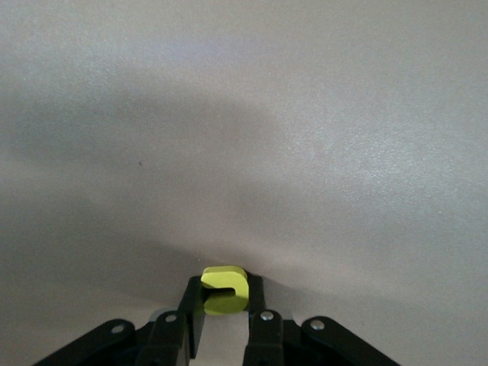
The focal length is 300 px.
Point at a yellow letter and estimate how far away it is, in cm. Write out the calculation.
Pixel: (224, 289)
Edge pixels: (224, 266), (224, 314)
Span in pixels = 314 − 266 = 48 px
Physical span ≈ 2.4 cm
Depth = focal length × physical span ÷ span in pixels = 300 × 2.4 ÷ 48 = 15.0 cm
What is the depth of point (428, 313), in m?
0.160
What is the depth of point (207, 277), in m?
0.148
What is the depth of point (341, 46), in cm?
13.8
